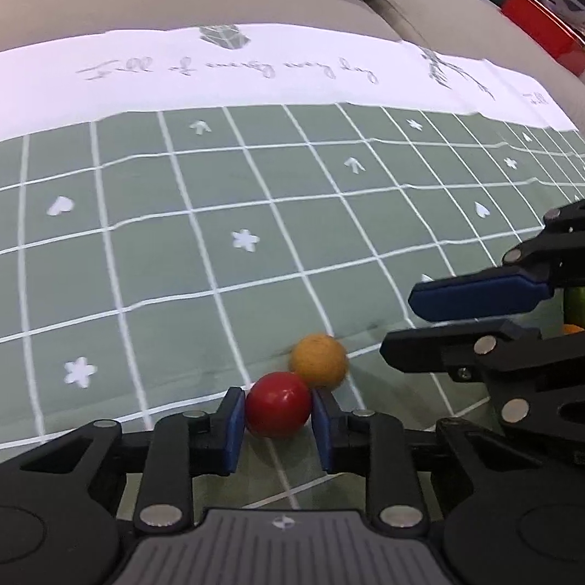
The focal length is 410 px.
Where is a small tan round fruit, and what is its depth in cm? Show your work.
Position in the image: (318, 359)
Opposite edges: (299, 341), (341, 381)
Span in pixels = sqrt((341 - 299)^2 + (381 - 341)^2) = 58 px
Physical span: about 2.5 cm
Distance from the camera = focal length * physical span / span in pixels = 410 * 2.5 / 58 = 17.7 cm
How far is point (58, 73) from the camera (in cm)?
25.6
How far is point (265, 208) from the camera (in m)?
0.230
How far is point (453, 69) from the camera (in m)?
0.427
